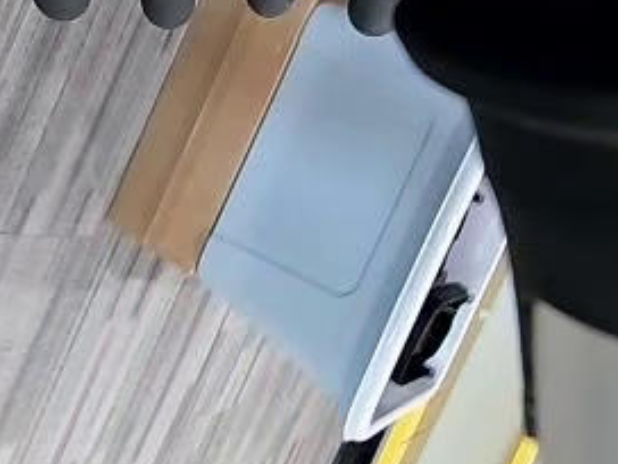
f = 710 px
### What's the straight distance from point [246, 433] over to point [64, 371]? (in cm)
69.0

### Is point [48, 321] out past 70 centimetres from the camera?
Yes.

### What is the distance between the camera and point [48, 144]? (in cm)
76.1

